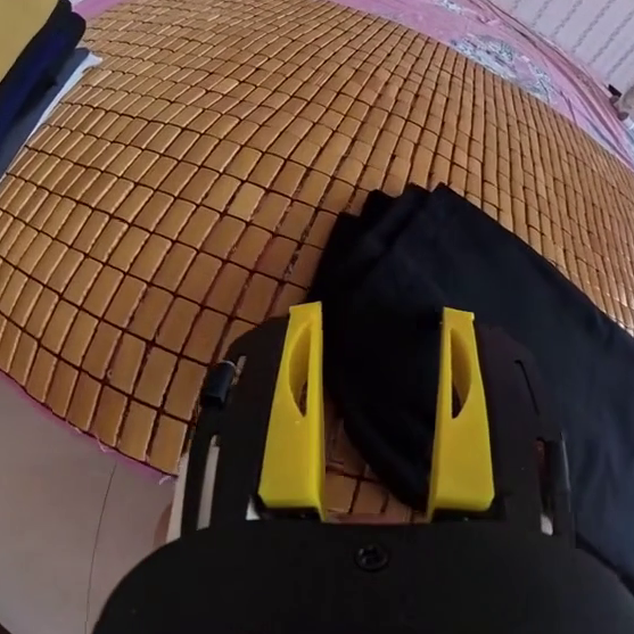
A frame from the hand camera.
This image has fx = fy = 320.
**Question:** If I'm looking through this camera, how far away is the surface at [204, 75] in inches? A rough figure will do.
**Answer:** 14

**Question:** Depth reading at the surface at [501, 149] in inches? A rough figure will do.
**Answer:** 16

**Question:** Nearer to camera: the surface at [453, 576], or the surface at [573, 73]?
**Answer:** surface at [453, 576]

**Question:** Tell me if the surface at [191, 278] is beyond 15 inches from the camera.
**Answer:** no

**Question:** Next, the distance between the surface at [453, 576] and the surface at [573, 73]. Measure in inches. A rough figure will do.
**Answer:** 62

